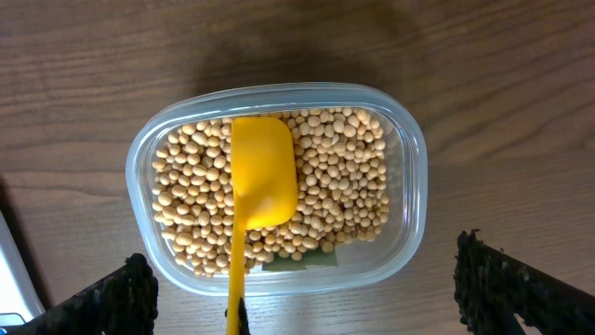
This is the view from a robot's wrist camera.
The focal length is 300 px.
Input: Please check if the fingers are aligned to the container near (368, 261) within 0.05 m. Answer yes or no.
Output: no
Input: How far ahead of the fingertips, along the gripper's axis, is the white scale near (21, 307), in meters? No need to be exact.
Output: 0.11 m
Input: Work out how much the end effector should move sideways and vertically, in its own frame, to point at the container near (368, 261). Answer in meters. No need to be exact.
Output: 0.04 m to the right / 0.06 m down
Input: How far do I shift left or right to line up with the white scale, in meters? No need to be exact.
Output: 0.23 m to the left
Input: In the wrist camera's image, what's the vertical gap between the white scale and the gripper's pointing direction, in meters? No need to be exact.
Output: 0.14 m down
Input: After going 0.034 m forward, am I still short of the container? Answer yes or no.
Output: yes
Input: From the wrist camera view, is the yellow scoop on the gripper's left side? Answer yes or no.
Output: yes
